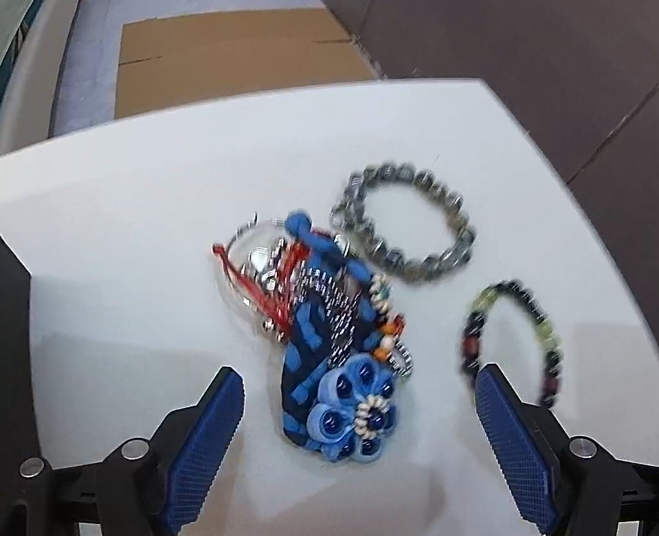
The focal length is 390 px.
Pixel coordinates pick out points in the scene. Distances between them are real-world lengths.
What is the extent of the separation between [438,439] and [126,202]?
170mm

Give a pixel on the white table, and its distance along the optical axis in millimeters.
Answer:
(134, 243), 153 millimeters

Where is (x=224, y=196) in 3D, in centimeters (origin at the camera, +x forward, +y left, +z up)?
(17.4, 4.8, 3.3)

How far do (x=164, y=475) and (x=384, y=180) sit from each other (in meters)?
0.17

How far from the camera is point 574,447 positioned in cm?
6.7

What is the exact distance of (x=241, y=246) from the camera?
164mm

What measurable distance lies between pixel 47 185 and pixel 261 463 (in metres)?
0.16

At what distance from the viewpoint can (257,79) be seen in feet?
2.91

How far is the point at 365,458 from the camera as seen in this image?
0.426ft

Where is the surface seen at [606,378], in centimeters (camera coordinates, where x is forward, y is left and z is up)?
(16.8, -15.0, -6.1)

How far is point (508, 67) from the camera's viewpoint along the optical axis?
0.61 meters

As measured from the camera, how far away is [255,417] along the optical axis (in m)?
0.13

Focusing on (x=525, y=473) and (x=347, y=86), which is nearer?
(x=525, y=473)

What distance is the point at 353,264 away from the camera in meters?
0.15

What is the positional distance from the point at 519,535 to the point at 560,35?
0.69 m

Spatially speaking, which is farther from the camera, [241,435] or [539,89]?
[539,89]

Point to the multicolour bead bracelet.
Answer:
[513,339]

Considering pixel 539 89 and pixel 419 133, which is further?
pixel 539 89

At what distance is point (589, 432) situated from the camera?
0.15 metres

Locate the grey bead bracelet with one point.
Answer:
[405, 226]
